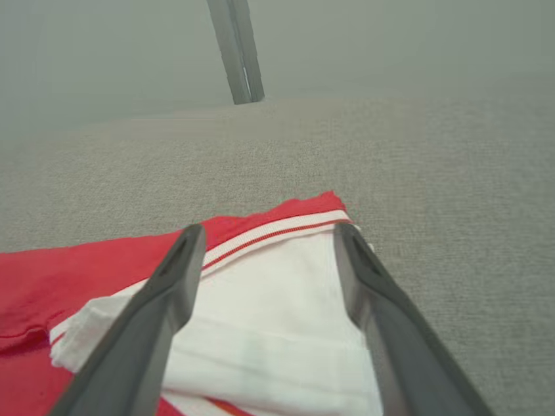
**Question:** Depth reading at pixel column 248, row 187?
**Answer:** Approx. 0.256 m

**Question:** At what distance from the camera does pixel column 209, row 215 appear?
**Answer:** Approx. 0.236 m

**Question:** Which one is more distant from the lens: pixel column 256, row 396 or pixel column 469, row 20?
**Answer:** Pixel column 469, row 20

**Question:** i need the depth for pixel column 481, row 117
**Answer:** Approx. 0.292 m

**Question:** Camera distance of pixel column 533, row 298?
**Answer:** Approx. 0.163 m

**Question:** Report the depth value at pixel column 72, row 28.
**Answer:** Approx. 0.639 m

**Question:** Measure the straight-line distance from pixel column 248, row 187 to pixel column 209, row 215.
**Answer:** Approx. 0.040 m

